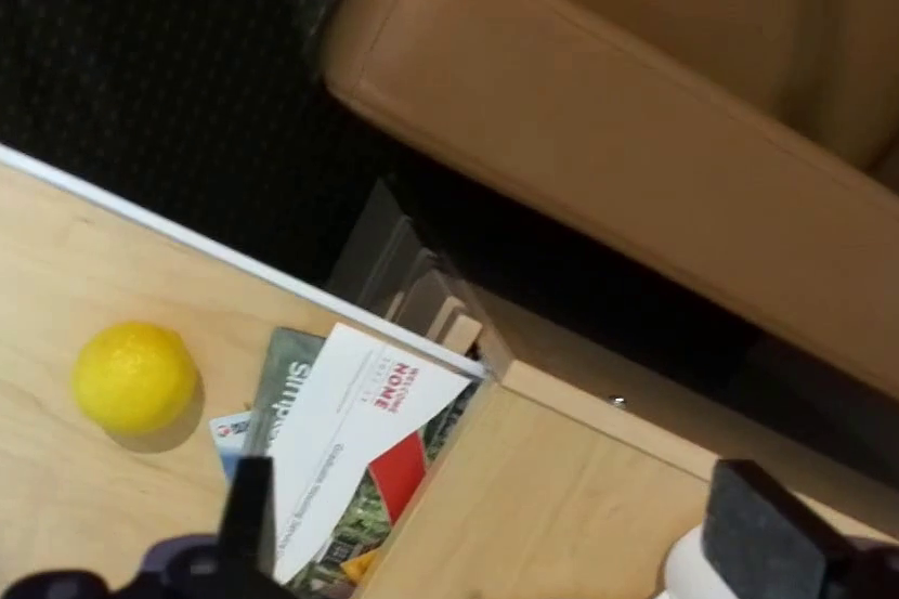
need width of the yellow lemon
about 7.1 centimeters
Identify whichever of the yellow lemon and the white paper lies farther from the camera.
the white paper
Please compute the straight-line distance between the grey-green booklet seen at (289, 368) and the pale wooden pull-out shelf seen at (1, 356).
about 18.5 centimeters
